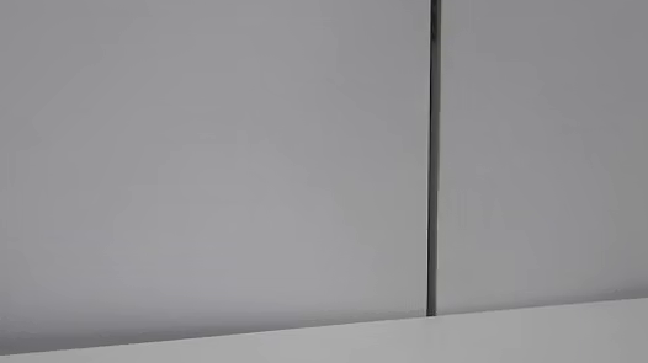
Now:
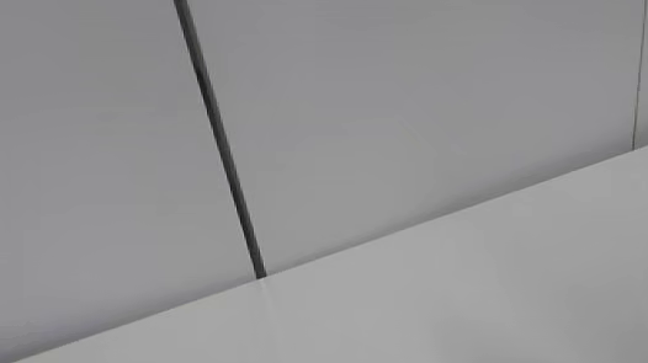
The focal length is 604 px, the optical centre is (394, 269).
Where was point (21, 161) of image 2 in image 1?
[258, 168]
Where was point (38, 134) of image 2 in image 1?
[278, 149]
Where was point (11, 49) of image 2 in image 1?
[278, 77]
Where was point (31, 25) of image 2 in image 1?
[298, 60]
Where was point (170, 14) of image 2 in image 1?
[410, 69]
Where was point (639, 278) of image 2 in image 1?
out of view
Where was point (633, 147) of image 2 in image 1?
out of view
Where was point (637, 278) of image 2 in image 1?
out of view
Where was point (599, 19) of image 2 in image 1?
out of view
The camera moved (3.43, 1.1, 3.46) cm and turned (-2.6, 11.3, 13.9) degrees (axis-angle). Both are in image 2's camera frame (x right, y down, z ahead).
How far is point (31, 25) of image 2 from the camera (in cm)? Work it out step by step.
Match in image 1: (298, 60)
Lens distortion: small
Corrected for the turn = (298, 60) rotated by (2.6, -11.3, -13.9) degrees = (112, 62)
Shift in x = 112 - 31 = 81 px
Pixels from centre = 112 - 394 = -282 px
Depth = (focal length × move right - pixels from centre × move ahead) / shift = (604 × 3.43 - (-282) × 3.46) / 81 = (2071.72 - (-975.72)) / 81 = 3047.44 / 81 = 37.6 cm
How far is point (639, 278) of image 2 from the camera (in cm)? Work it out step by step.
Match in image 1: out of view, so can't triangulate
Depth ≈ 43.2 cm
